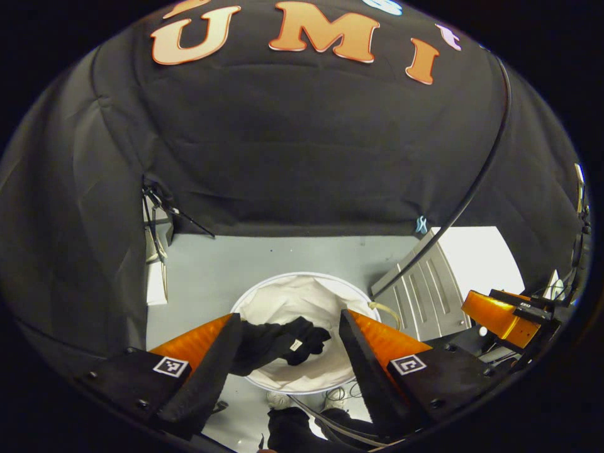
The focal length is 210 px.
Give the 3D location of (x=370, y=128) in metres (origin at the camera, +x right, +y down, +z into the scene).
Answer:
(0.288, -0.461, 0.708)

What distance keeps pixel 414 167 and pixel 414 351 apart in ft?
3.413

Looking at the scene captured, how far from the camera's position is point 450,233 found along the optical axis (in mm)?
596

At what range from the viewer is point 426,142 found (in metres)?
0.752

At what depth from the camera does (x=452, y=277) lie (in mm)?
471

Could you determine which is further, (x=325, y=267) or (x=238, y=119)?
(x=325, y=267)

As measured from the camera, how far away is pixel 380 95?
1.919 feet

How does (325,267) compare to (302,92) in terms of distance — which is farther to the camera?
(325,267)

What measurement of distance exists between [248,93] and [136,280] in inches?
42.74

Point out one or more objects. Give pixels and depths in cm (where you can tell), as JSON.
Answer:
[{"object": "black clothes", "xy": [277, 343]}, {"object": "round white laundry hamper", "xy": [302, 275], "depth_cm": 55.3}, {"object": "thin stand", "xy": [153, 216], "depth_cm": 86.3}]

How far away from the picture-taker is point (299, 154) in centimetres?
79.7

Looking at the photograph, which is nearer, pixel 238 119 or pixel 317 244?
pixel 238 119

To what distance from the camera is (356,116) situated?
666mm

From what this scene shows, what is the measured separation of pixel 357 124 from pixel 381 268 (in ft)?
2.901

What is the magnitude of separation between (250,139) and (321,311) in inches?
31.06

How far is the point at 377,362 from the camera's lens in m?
0.070

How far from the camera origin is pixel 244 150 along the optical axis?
0.753 metres

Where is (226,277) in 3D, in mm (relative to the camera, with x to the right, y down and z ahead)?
(-392, 302, 974)
